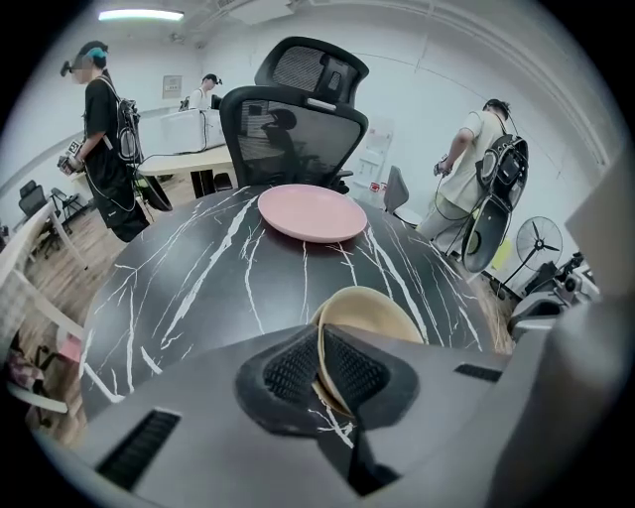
Q: distance between the bowl located at (372,310) and the pink plate located at (312,213)? (Unit: mm) A rough figure will do. Number only.
267

What depth would a depth sensor at the camera report for the surface at (229,236)? (Unit: mm) A rough figure will do. Number only.
252

Of the two, the bowl located at (372,310) and the pink plate located at (312,213), which is closest to the camera?
bowl

I'm trying to figure out if the surface at (357,207) or the surface at (338,170) is closer to the camera. Which?
surface at (357,207)

Of the two, the surface at (372,177) and the surface at (378,210), which one is farther back?
surface at (372,177)

At what distance from the camera does the surface at (320,278) appear? (Unit: mm) A rough figure will do. Number only.
227

How far is the surface at (240,161) from where the picture was taken? (Unit: mm) A rough figure will do. Number only.
401

